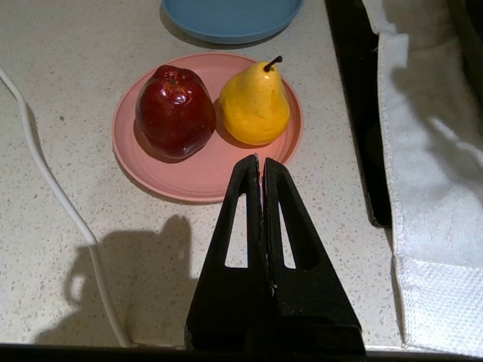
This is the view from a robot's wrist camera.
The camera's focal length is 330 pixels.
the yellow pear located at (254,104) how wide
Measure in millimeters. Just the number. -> 68
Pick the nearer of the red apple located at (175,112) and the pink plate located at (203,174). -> red apple
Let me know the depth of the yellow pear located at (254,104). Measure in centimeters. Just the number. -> 31.2
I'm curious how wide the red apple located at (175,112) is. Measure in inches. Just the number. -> 2.8
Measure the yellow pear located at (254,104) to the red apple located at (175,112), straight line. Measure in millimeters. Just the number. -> 78
